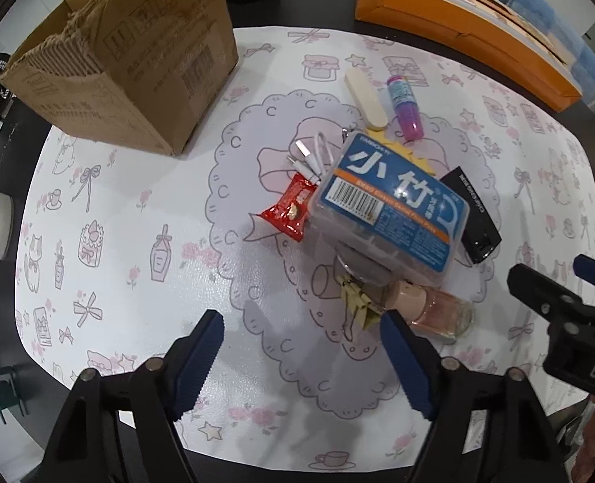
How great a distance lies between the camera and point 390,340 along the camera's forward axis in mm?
97

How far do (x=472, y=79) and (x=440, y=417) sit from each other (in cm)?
30.2

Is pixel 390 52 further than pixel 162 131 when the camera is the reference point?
Yes

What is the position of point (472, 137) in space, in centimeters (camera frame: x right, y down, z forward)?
(15.4, -9.3, 17.0)

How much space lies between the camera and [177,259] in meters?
0.158

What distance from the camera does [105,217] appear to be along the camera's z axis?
0.163 meters

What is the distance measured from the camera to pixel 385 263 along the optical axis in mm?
133

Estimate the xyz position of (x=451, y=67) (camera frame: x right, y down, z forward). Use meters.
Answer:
(0.162, -0.186, 0.183)

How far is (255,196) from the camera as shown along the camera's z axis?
16.3cm

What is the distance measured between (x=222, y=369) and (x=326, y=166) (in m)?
0.152

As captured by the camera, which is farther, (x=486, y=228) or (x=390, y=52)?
(x=390, y=52)

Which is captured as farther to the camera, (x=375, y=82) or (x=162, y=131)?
(x=375, y=82)

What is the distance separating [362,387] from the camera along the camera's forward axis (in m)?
0.145

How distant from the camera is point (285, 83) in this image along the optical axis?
0.580ft

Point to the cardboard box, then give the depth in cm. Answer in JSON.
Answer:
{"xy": [132, 64], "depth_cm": 8.2}

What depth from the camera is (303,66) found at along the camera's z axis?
0.589 ft

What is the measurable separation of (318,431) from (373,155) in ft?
0.595

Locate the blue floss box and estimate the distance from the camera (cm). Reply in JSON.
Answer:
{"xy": [391, 203], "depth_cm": 11.7}

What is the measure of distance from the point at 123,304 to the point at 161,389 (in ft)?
0.425
